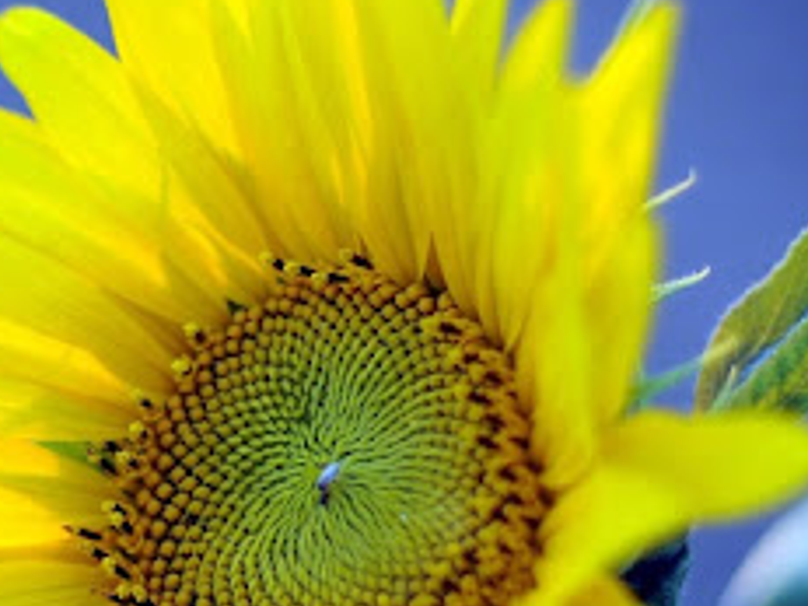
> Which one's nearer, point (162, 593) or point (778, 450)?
Point (778, 450) is nearer the lens.
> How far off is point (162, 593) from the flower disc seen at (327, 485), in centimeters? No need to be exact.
3 cm
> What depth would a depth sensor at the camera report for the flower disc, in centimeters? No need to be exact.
Close to 52 cm.
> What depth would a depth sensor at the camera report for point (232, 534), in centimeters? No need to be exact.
That's 53 cm.
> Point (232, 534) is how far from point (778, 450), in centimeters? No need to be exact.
Around 13 cm, point to point.
